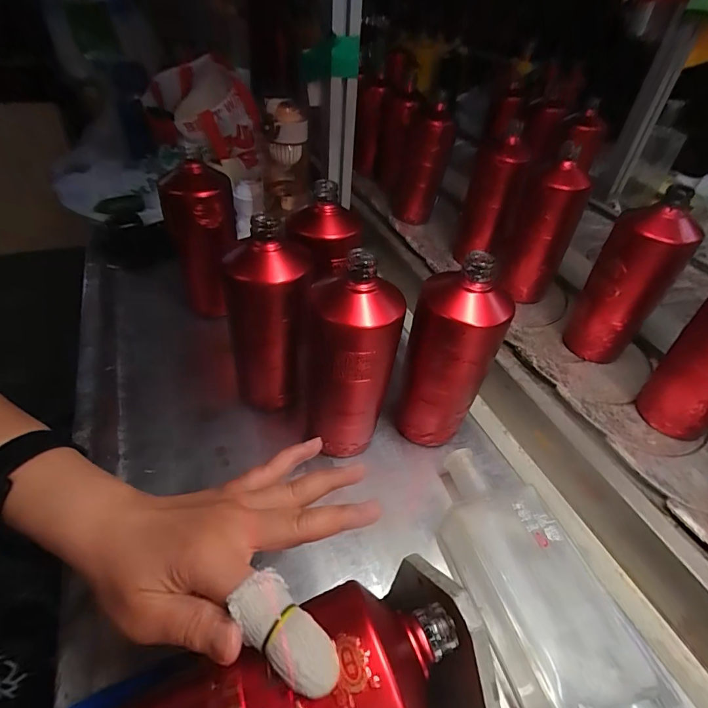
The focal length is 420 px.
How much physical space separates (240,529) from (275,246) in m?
0.23

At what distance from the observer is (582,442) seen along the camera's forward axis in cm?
44.2

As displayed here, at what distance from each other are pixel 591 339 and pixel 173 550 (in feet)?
1.75

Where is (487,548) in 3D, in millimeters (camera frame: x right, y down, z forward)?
(110, 160, 342)

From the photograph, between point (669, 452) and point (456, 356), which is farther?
point (669, 452)

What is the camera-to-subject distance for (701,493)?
0.42 m

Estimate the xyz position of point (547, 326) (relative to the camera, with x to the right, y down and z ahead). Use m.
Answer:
(0.288, -0.042, 0.620)

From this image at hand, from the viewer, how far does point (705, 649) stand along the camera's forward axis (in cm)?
35.0

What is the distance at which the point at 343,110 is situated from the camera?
718mm

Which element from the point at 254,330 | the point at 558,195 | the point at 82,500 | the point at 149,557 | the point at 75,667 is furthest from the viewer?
the point at 558,195

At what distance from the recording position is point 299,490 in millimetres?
267

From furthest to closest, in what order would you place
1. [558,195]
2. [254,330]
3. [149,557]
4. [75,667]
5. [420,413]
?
[558,195] → [420,413] → [254,330] → [75,667] → [149,557]

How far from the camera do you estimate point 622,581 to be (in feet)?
1.33

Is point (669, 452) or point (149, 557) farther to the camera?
point (669, 452)

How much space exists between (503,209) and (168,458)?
0.59 m

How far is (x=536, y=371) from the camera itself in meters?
0.53

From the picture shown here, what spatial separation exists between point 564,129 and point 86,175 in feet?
3.25

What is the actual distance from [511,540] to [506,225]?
19.03 inches

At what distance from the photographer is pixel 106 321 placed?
0.57 meters

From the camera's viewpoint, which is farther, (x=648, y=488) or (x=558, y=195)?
(x=558, y=195)

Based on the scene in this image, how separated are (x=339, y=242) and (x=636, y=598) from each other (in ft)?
1.48

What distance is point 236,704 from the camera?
18.7 centimetres

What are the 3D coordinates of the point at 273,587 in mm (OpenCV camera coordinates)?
(-40, 115, 205)
